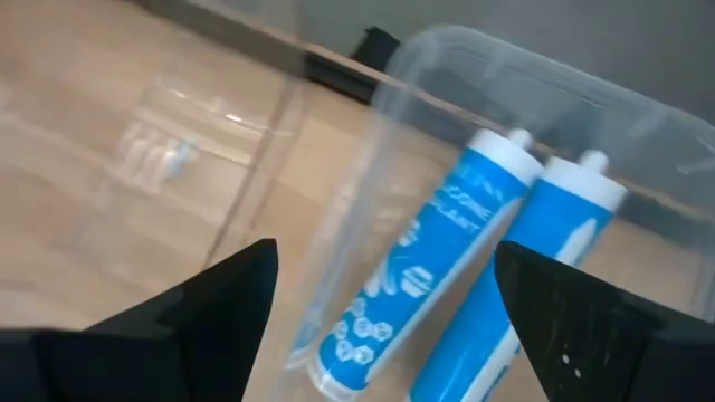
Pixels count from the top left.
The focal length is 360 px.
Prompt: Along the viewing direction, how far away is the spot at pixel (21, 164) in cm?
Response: 33.1

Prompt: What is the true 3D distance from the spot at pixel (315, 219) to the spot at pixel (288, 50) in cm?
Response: 16.1

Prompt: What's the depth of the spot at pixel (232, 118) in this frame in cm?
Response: 33.2

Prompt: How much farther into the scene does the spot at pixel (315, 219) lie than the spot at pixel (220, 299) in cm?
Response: 24.5

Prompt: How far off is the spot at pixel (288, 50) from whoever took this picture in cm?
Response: 33.9

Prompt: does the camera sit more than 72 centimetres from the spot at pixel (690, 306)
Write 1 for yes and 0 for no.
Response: 0

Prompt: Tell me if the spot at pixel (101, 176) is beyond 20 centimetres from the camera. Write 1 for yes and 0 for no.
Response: 1

